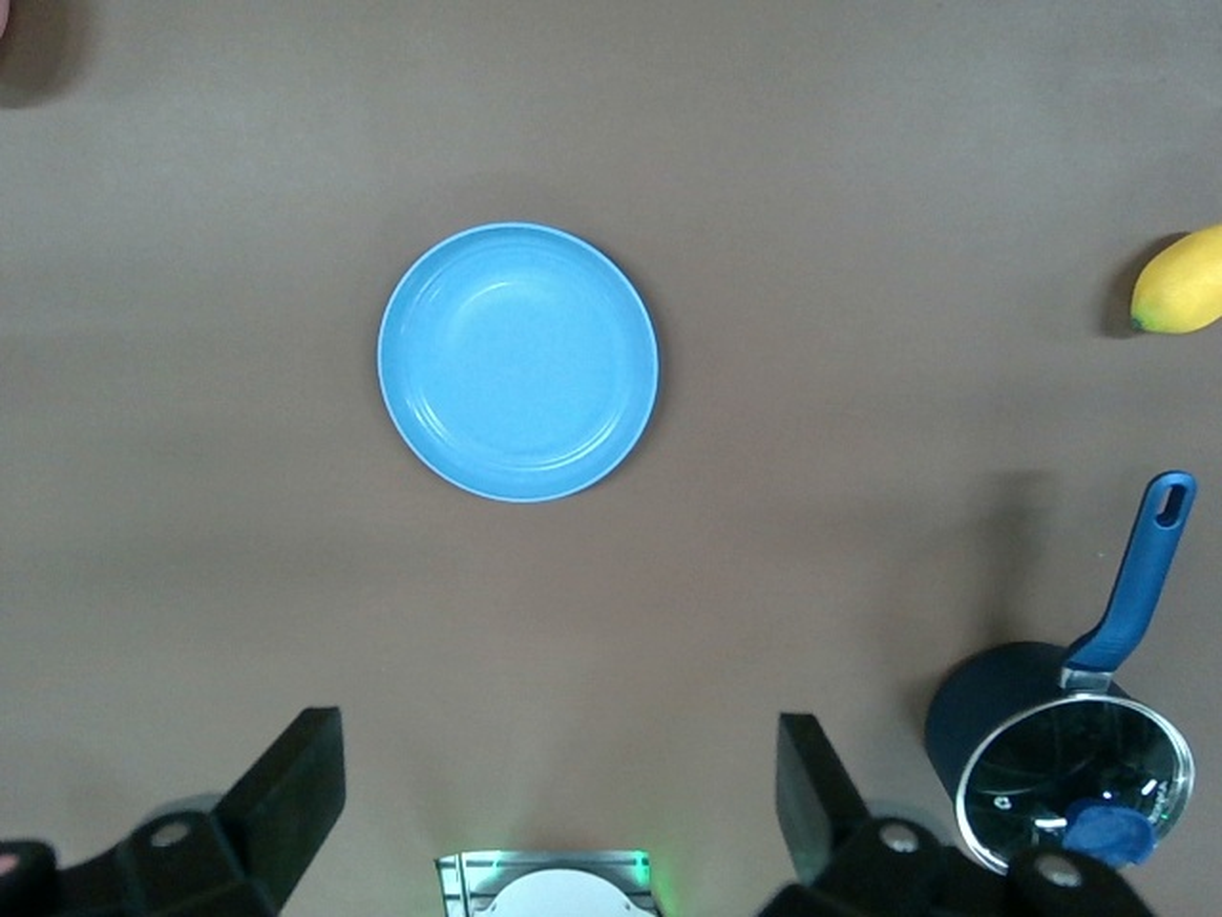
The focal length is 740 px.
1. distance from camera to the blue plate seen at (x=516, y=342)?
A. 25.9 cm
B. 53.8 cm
B
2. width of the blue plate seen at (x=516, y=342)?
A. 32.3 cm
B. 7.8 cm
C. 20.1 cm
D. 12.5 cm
C
